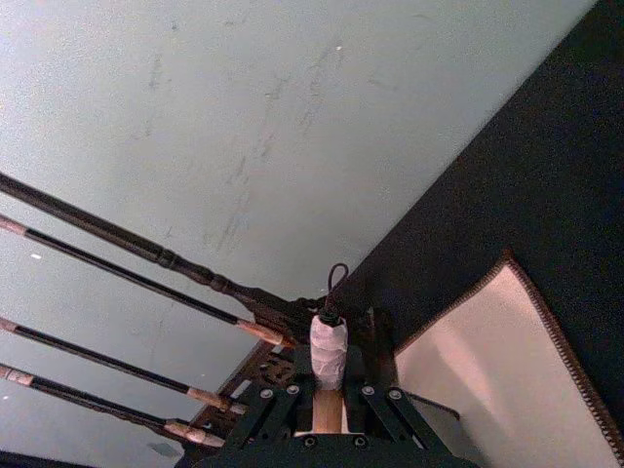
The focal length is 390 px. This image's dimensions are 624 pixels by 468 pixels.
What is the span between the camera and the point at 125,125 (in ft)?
1.251

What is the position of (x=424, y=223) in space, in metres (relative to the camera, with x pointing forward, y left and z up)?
(0.380, -0.114, 0.010)

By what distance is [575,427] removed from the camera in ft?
0.587

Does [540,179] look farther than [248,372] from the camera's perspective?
No

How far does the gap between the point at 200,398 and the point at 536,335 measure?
0.939ft

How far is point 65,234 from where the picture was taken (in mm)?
473

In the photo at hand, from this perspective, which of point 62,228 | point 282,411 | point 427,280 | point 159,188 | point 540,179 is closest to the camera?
point 282,411

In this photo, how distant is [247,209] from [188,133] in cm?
10.3

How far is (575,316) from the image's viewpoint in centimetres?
20.4

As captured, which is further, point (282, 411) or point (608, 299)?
point (608, 299)

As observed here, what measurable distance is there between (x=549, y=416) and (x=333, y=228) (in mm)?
291

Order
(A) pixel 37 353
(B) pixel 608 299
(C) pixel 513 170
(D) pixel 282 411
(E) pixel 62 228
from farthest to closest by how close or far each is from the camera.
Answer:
(A) pixel 37 353
(E) pixel 62 228
(C) pixel 513 170
(B) pixel 608 299
(D) pixel 282 411

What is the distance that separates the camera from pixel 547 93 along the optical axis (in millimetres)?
299

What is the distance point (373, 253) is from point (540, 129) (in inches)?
8.50

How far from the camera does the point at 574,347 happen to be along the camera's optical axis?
198 mm

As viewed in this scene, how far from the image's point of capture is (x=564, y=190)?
0.811ft

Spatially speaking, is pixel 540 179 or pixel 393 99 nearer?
pixel 540 179

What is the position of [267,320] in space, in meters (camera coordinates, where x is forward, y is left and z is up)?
(0.294, 0.032, -0.066)

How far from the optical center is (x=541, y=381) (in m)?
0.203

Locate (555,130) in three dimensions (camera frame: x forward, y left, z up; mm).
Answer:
(276, -178, 76)

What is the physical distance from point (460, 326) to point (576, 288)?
0.082 metres

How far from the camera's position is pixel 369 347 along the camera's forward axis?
31.8cm

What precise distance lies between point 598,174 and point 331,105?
220mm
